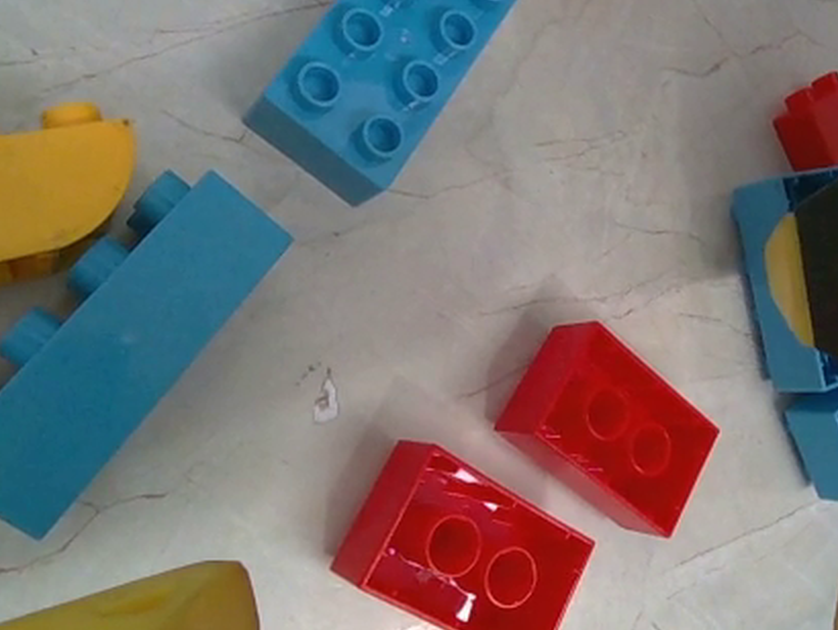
Operator: If the long blue brick at pixel (29, 446) were put where the red lego at pixel (587, 412) is and the red lego at pixel (587, 412) where the long blue brick at pixel (29, 446) is, would the red lego at pixel (587, 412) be moving away from the camera?
a. yes
b. no
Robot: b. no
Operator: If you set aside whichever of the long blue brick at pixel (29, 446) and the red lego at pixel (587, 412) is farther from the camera, is the red lego at pixel (587, 412) what remains?
a. no
b. yes
Robot: a. no
Operator: Turning the photo upside down by flipping it top to bottom, on which side would the red lego at pixel (587, 412) appear, left or right?
a. left
b. right
Robot: b. right
Operator: If the camera wanted to lean toward the red lego at pixel (587, 412), which way would it lean, left or right?
a. left
b. right
Robot: b. right
Operator: Assuming grippers parked at each side edge of the image and the closer one picks things up, will the right gripper pick up the long blue brick at pixel (29, 446)?
a. yes
b. no
Robot: b. no
